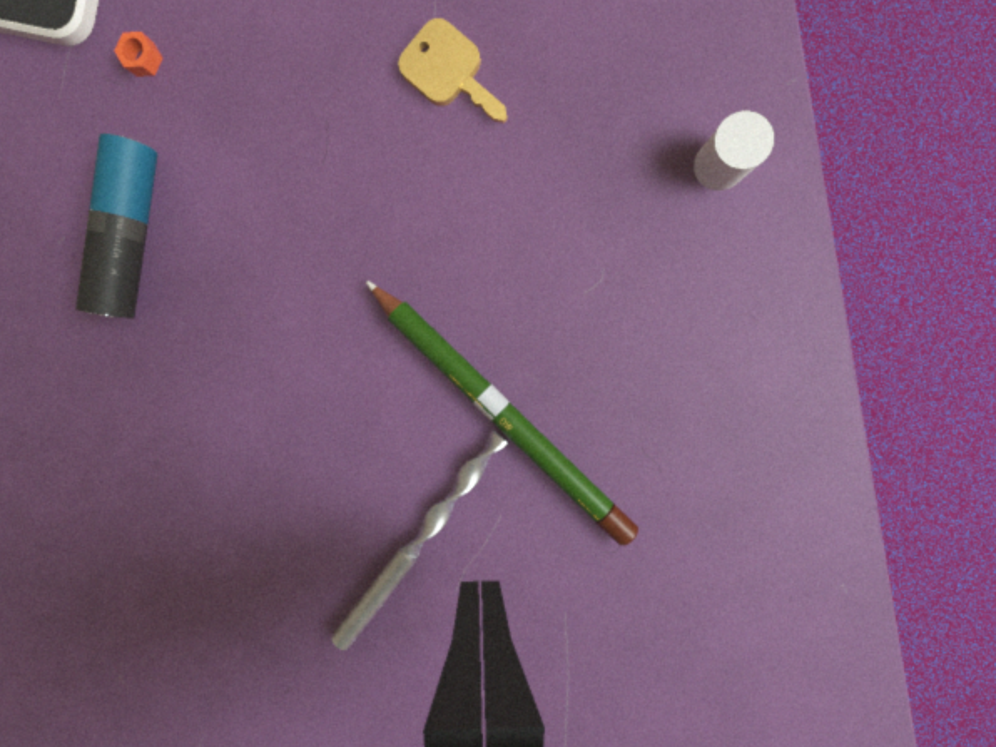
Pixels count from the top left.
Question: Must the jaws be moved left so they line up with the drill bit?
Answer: yes

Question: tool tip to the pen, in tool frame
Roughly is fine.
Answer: right 1 centimetre; up 4 centimetres; forward 5 centimetres

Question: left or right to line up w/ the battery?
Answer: left

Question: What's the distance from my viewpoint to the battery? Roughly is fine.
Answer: 18 centimetres

